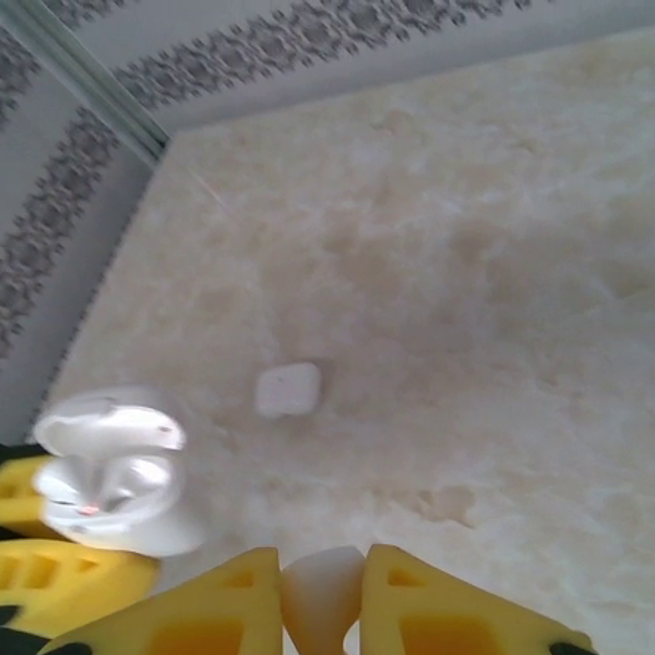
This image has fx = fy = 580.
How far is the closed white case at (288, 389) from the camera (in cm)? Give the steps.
Real size: about 4.4 cm
Endpoints: (286, 365), (291, 415)
Apparent size = sqrt((291 - 286)^2 + (415 - 365)^2) = 50 px
Depth = focal length * real size / apparent size = 580 * 4.4 / 50 = 51.0 cm
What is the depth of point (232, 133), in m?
0.743
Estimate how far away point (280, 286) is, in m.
0.572
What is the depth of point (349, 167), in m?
0.597
